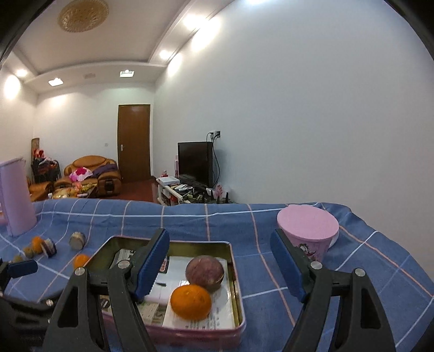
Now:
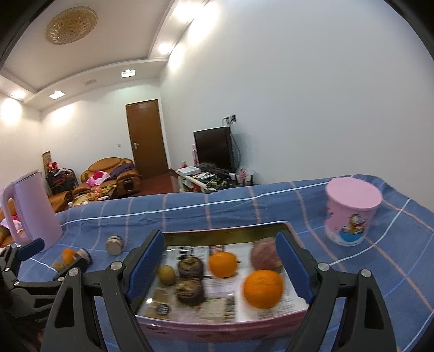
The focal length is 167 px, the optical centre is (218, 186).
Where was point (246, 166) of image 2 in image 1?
[223, 183]
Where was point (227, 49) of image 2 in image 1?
[223, 64]
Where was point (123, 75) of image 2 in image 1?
[121, 74]
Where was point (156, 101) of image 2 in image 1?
[148, 106]
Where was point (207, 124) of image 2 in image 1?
[193, 137]
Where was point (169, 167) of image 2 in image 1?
[152, 174]
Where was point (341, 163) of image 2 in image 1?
[317, 189]
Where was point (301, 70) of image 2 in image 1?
[290, 93]
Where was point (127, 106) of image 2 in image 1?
[119, 106]
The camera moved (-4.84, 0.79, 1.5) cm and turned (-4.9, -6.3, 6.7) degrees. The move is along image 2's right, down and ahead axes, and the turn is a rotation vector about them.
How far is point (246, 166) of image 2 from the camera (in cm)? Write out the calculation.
In image 1: (223, 183)
Lens distortion: small
With the camera's turn undone = (223, 183) rotated by (4.9, 6.3, -6.7) degrees = (240, 167)
Parallax in x = 240 - 246 = -6 px, too small to triangulate
Depth by eye: about 162.1 cm
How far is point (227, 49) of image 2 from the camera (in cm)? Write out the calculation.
In image 1: (223, 64)
Lens distortion: too large to triangulate
Depth by eye: about 128.3 cm
